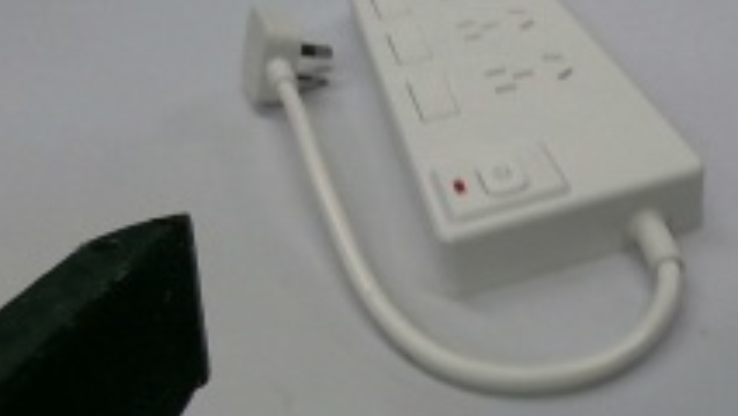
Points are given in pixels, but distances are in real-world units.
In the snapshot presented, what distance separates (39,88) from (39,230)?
126 mm

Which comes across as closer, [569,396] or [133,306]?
[133,306]

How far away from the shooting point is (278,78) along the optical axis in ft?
1.041

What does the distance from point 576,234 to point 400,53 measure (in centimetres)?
12.0

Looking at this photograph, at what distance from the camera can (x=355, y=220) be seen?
10.73 inches

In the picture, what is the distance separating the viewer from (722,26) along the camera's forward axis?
32.7 cm

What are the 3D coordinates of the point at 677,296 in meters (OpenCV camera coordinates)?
(0.088, 0.025, 0.204)

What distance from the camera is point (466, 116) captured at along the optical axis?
264 mm

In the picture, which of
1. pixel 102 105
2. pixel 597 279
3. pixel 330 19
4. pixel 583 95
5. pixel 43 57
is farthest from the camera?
pixel 43 57

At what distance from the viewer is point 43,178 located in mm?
336

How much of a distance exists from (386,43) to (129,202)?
0.395 feet

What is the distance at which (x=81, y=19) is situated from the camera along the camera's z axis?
1.540 ft

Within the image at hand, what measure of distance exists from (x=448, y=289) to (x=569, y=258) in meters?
0.039

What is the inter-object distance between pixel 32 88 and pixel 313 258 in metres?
0.221

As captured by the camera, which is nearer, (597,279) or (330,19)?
(597,279)

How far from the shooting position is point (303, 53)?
33.9cm

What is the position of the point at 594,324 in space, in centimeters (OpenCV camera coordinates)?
(6.6, 3.4, 21.4)

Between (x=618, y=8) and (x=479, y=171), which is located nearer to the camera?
(x=479, y=171)

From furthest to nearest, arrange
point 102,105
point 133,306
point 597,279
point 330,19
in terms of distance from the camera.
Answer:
point 330,19
point 102,105
point 597,279
point 133,306

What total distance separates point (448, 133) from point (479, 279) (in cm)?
5.6

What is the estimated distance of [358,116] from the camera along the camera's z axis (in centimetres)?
32.5

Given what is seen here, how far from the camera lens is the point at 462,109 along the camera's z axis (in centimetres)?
26.9

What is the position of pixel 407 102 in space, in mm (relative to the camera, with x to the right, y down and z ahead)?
(15, -39, 280)
